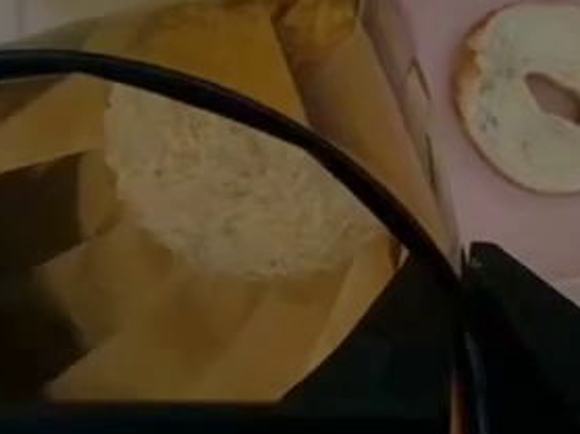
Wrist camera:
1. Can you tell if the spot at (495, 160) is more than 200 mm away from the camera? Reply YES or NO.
YES
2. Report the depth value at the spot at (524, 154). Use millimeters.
331 mm
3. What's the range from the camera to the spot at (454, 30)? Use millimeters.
353 mm
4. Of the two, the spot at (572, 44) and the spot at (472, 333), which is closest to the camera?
the spot at (472, 333)
